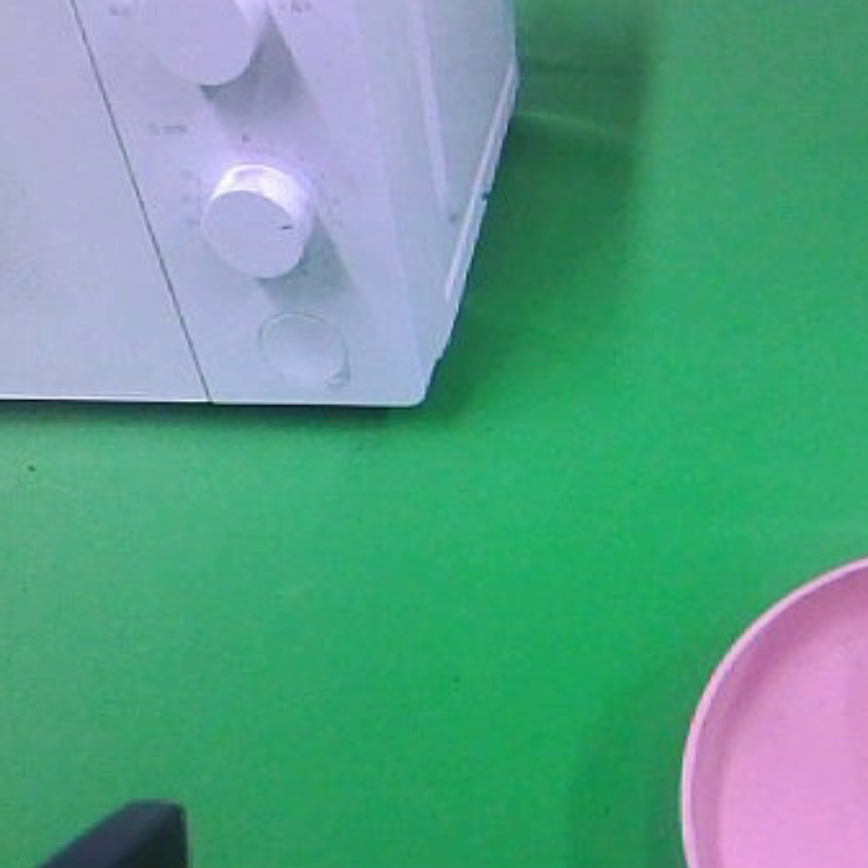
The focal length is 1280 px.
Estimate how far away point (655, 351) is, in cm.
57.7
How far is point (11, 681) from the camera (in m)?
0.469
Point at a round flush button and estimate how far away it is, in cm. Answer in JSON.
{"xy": [305, 343], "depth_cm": 51.0}
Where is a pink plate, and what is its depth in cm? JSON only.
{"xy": [815, 817], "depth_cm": 40.2}
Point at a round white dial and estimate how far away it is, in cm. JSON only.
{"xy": [258, 212], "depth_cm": 44.9}
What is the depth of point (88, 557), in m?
0.508
